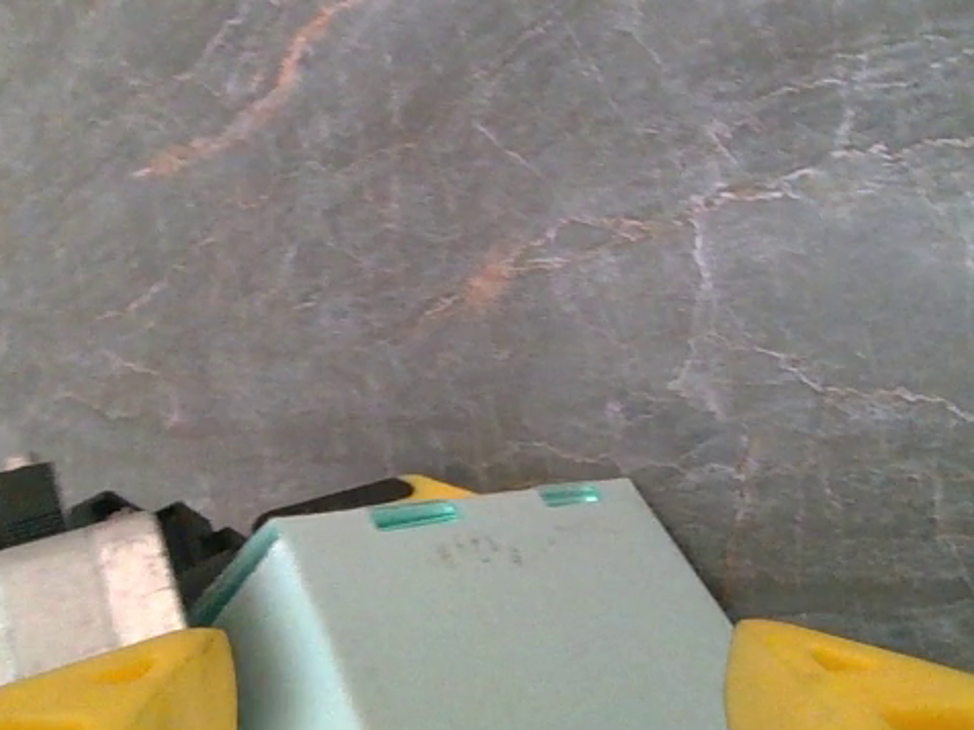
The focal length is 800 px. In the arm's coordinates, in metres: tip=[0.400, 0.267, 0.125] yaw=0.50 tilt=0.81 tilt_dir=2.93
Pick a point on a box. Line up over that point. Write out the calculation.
Box: pixel (506, 698)
Spot straight below the gripper: (772, 537)
Offset right in the picture ≈ -0.011 m
Offset up in the picture ≈ -0.013 m
Picture right, in the arm's axes = (cos(yaw), sin(yaw)) = (cos(0.50), sin(0.50)) = (0.878, 0.479)
Picture up, in the arm's axes = (-sin(yaw), cos(yaw)) = (-0.479, 0.878)
Move = offset right × picture right + offset up × picture up = -0.011 × (0.878, 0.479) + (-0.013) × (-0.479, 0.878) = (-0.003, -0.017) m
Goal = tip + move = (0.400, 0.267) + (-0.003, -0.017) = (0.397, 0.250) m
Length of the move = √((-0.003)² + (-0.017)²) = 0.017 m
Lined up before the move (within 0.02 m)? 0.017 < 0.02, so yes
